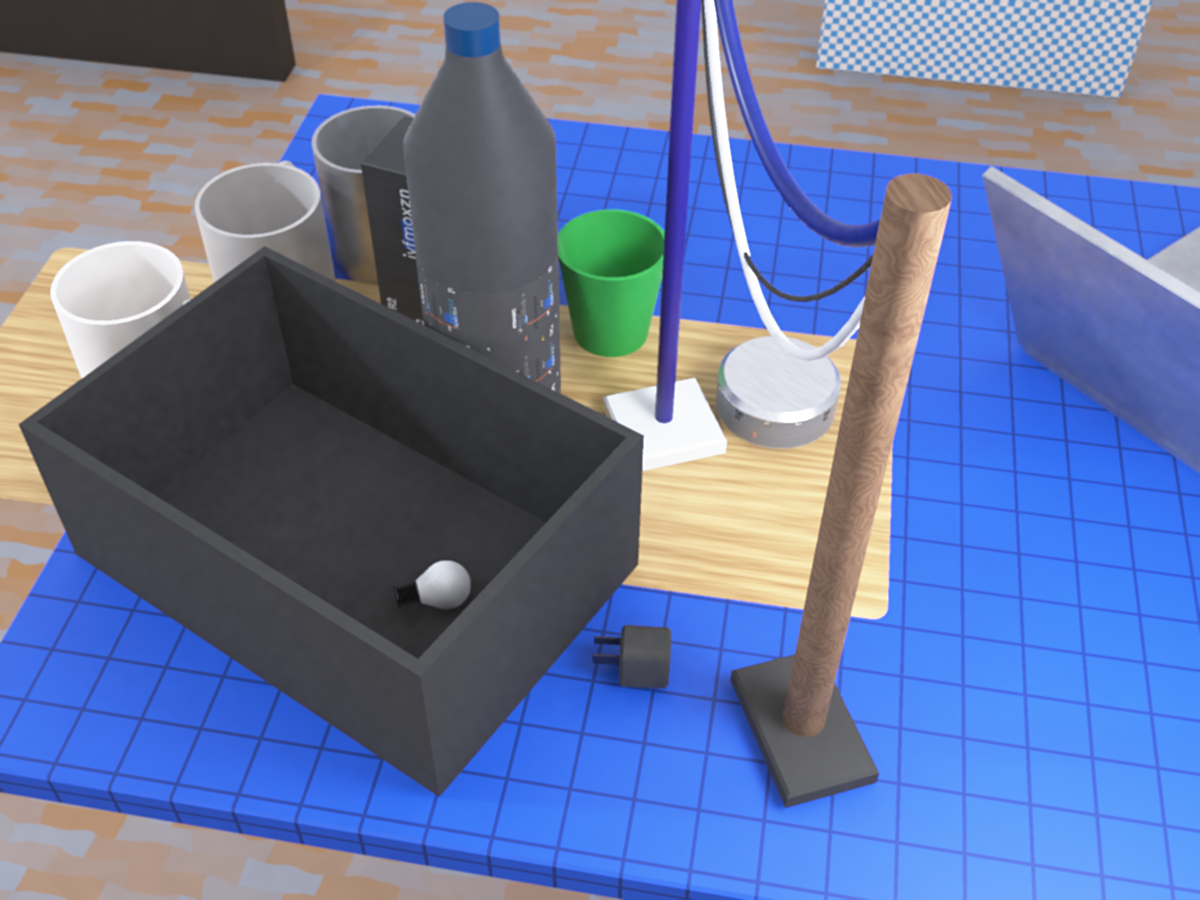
**Question:** What distance separates the cup at (x=606, y=301) from the camera?
A. 94 centimetres B. 145 centimetres
**Answer:** A.

**Question:** Depth reading at the charger at (x=640, y=655)?
A. 143 centimetres B. 78 centimetres
**Answer:** B.

**Question:** In this picture, how far from the camera is pixel (x=422, y=334)?
A. 83 centimetres B. 41 centimetres C. 58 centimetres D. 119 centimetres
**Answer:** A.

